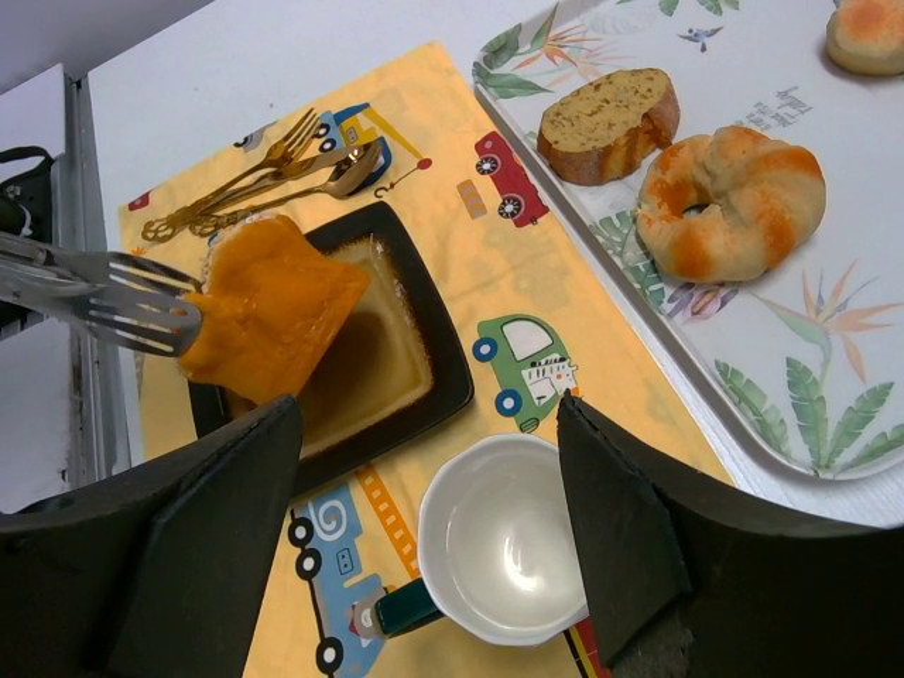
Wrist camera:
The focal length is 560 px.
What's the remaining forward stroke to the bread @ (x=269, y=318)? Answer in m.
0.12 meters
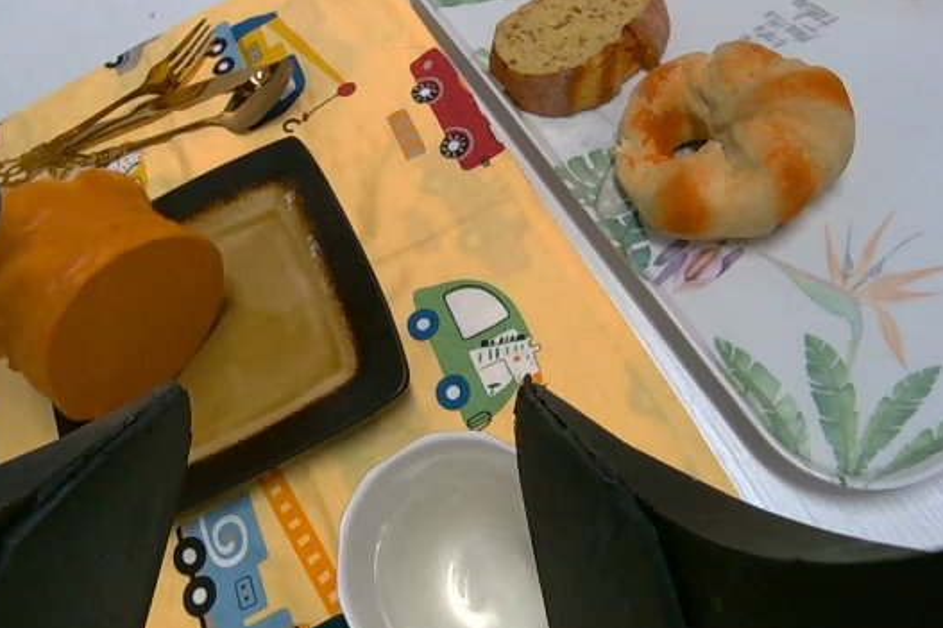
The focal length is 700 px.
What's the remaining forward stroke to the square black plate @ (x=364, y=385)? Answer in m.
0.12 meters
